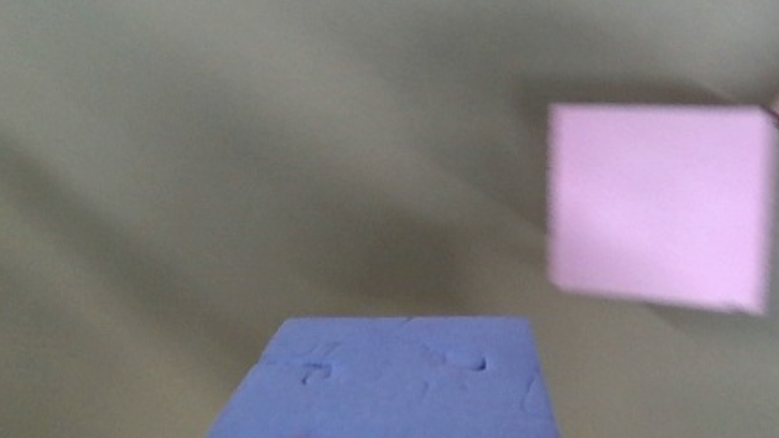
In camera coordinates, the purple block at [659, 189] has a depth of 0.21 meters.
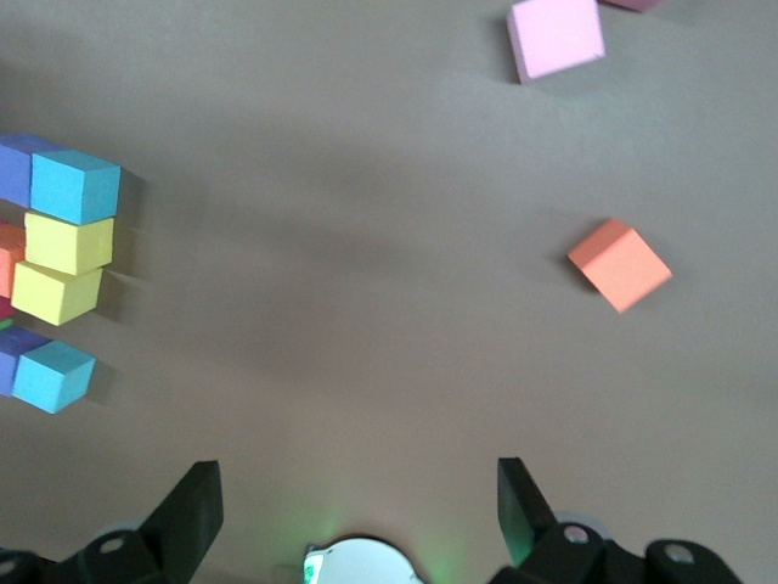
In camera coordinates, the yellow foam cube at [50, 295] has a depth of 0.54 meters.
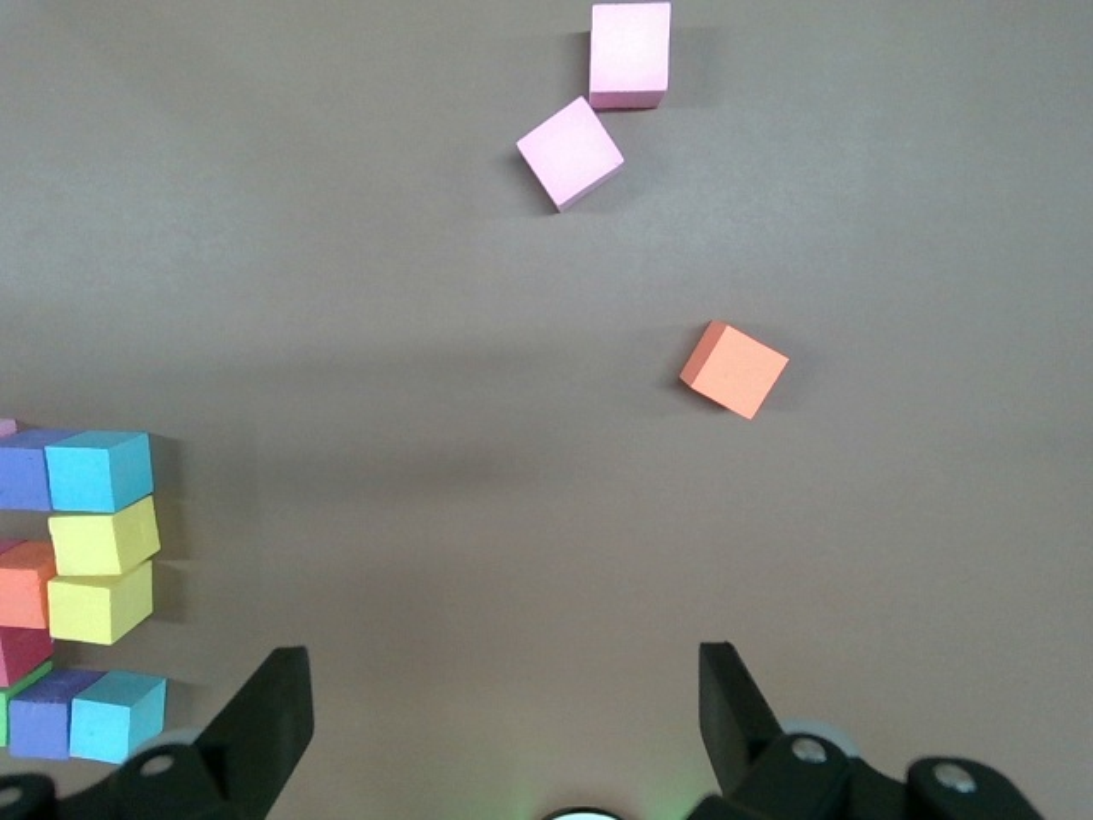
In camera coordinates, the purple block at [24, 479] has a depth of 0.59 meters.
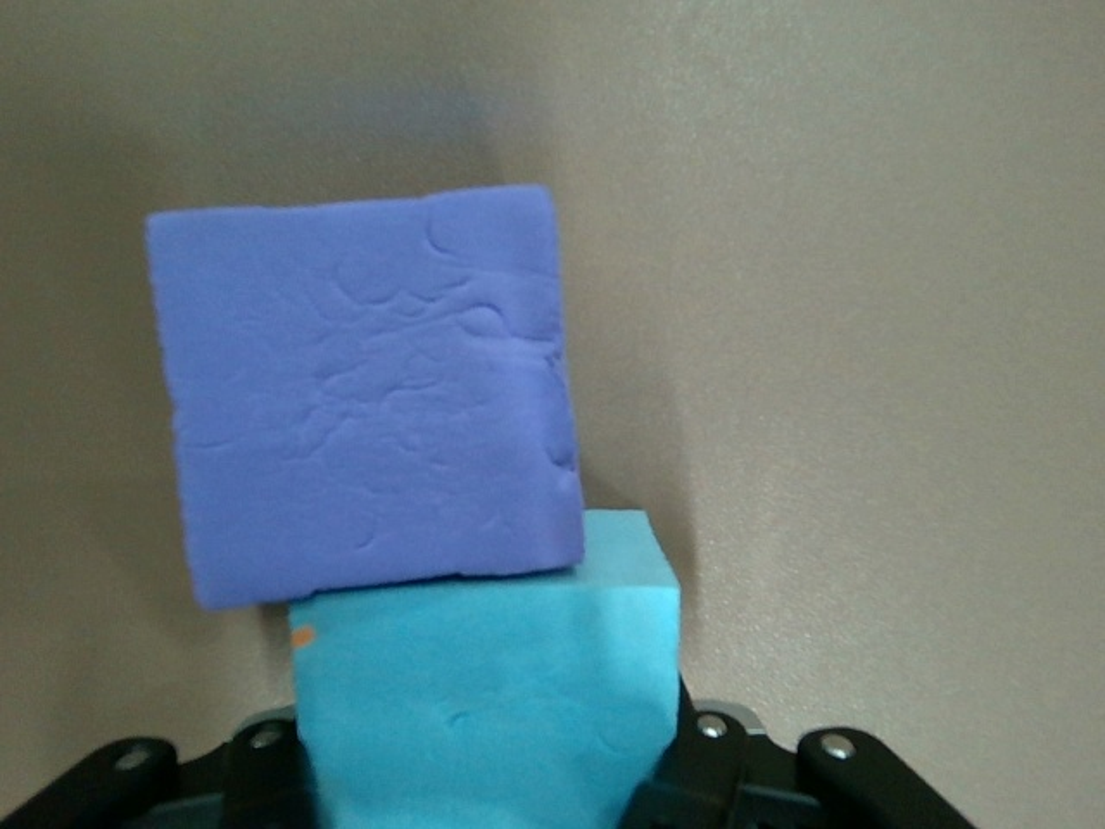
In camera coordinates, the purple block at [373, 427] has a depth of 0.10 meters.
